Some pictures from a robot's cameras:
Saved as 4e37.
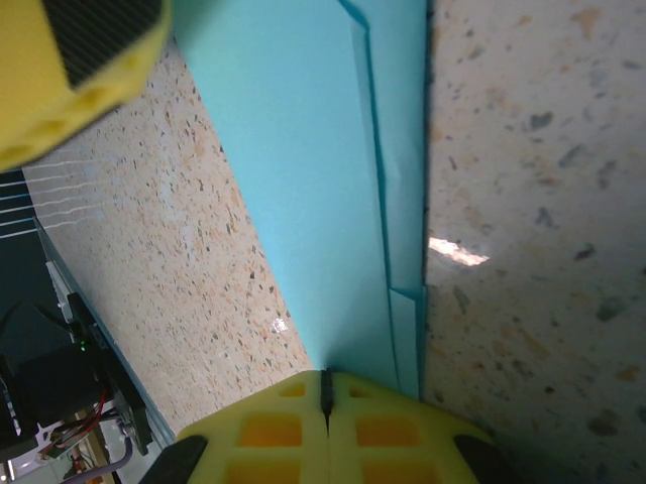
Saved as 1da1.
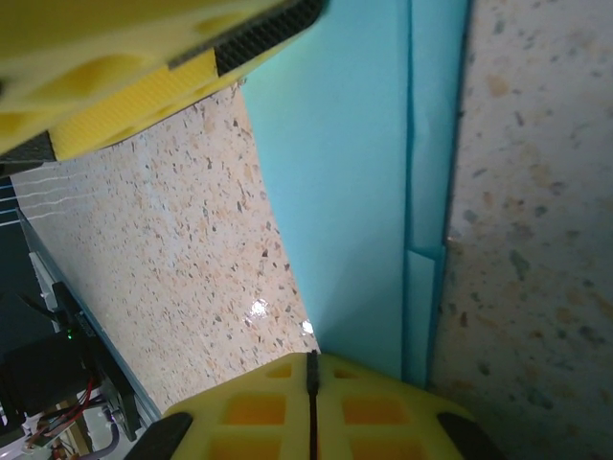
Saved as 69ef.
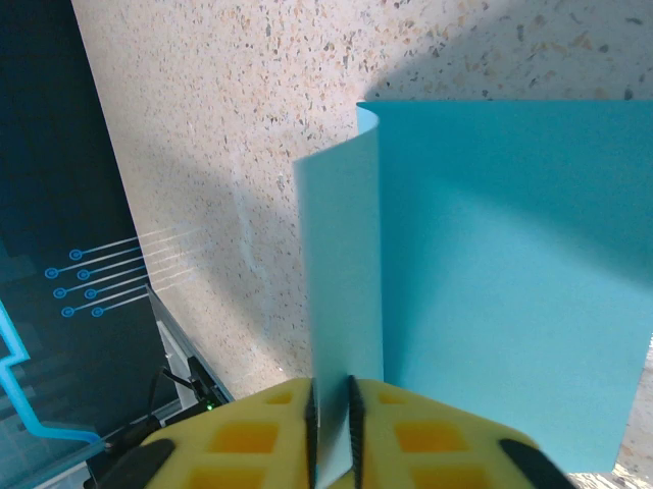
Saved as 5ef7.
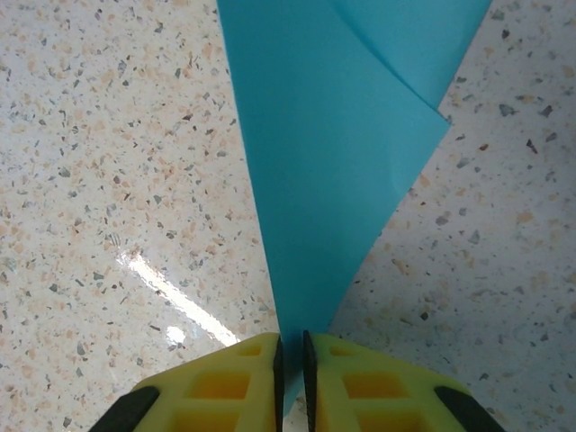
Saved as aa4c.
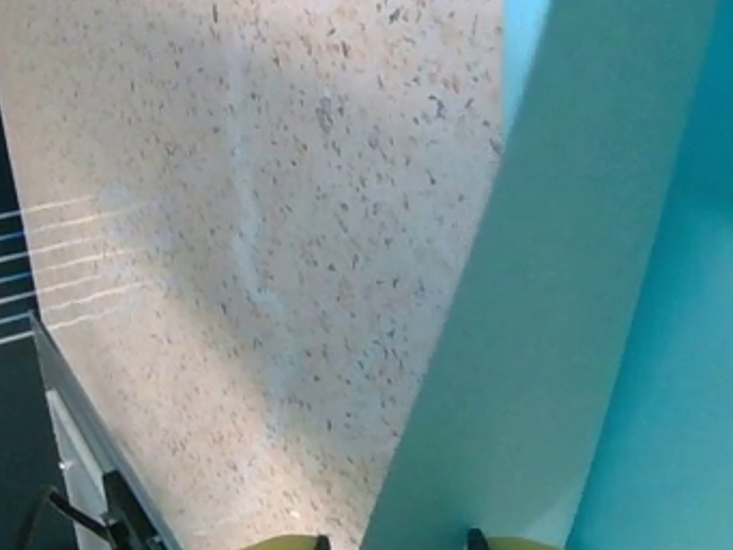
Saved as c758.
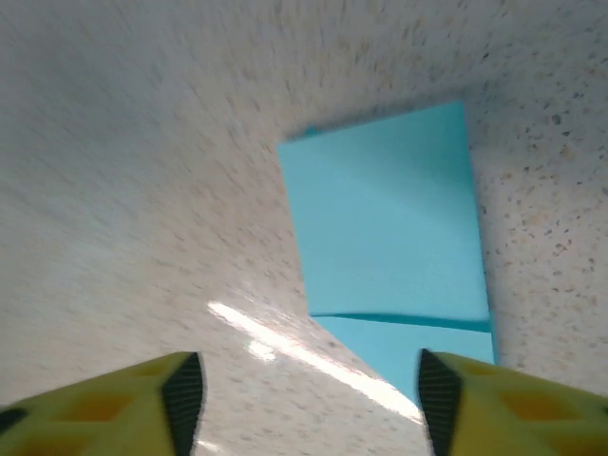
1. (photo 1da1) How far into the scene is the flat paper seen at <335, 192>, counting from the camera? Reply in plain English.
The flat paper seen at <335, 192> appears at a camera distance of 7.6 centimetres.
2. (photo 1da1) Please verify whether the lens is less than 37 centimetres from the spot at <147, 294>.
yes
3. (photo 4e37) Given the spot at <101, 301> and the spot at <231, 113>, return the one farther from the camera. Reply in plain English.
Measured from the camera, the farther of the spot at <101, 301> and the spot at <231, 113> is the spot at <101, 301>.
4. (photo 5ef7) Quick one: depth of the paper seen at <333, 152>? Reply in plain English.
The depth of the paper seen at <333, 152> is 10.5 centimetres.
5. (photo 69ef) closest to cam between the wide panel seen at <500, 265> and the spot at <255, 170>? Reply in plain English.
Comparing the wide panel seen at <500, 265> with the spot at <255, 170>, the nearer to the camera is the wide panel seen at <500, 265>.
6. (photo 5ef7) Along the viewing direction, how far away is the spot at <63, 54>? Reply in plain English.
From the lens, the spot at <63, 54> is about 12.3 centimetres away.
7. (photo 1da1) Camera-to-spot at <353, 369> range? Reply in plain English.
Judging by eye, the spot at <353, 369> is 8.0 centimetres from the camera.
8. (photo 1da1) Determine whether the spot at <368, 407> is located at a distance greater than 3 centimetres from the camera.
yes
